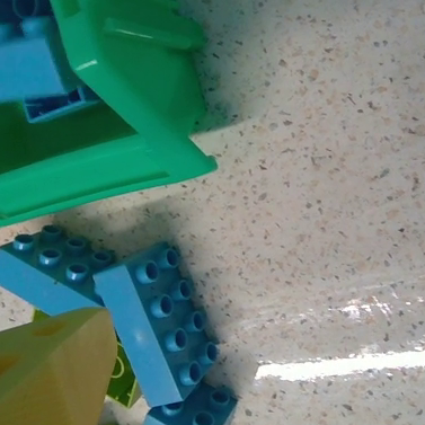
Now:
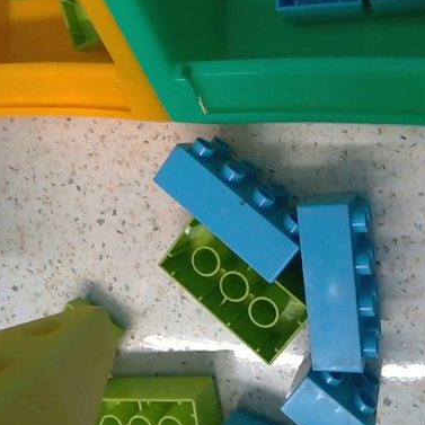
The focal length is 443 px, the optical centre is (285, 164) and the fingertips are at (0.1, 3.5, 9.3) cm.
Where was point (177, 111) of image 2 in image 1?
out of view
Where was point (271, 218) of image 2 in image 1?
[82, 289]
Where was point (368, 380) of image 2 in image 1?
[215, 400]
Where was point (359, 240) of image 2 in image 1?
[150, 290]
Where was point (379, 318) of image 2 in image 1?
[214, 344]
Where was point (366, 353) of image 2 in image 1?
[184, 382]
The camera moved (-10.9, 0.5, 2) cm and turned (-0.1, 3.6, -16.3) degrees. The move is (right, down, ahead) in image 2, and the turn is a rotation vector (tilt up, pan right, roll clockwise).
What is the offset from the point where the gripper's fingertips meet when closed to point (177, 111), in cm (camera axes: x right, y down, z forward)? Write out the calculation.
In image 1: out of view, so can't triangulate
Depth by eye ≈ 16.4 cm
Right of the camera = (x − centre x) × depth / focal length = (177 − 285) × 16.4 / 443 = -4.0 cm
Down from the camera = (y − centre y) × depth / focal length = (111 − 164) × 16.4 / 443 = -2.0 cm
From the fingertips = (right, down, depth) − fingertips = (-4.0, -2.0, 16.4) − (0.1, 3.5, 9.3) = (-4.1, -5.5, 7.1) cm
Between the fingers? no
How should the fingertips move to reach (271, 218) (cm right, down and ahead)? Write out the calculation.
In image 1: (82, 289)
Lens distortion: small
Corrected for the turn = (82, 289) rotated by (0.1, -3.6, 16.3) degrees = (20, 224)
Parallax in x = 20 − 271 = -251 px
Pixels from centre = 20 − 285 = -265 px
Depth = (focal length × move right − pixels from centre × move ahead) / parallax = (443 × (-10.9) − (-265) × 2) / (-251) = (-4828.7 − (-530)) / (-251) = -4298.7 / (-251) = 17.1 cm
Right of the camera = (x − centre x) × depth / focal length = (271 − 285) × 17.1 / 443 = -0.5 cm
Down from the camera = (y − centre y) × depth / focal length = (218 − 164) × 17.1 / 443 = 2.1 cm
From the fingertips = (right, down, depth) − fingertips = (-0.5, 2.1, 17.1) − (0.1, 3.5, 9.3) = (-0.6, -1.4, 7.8) cm
Between the fingers? no
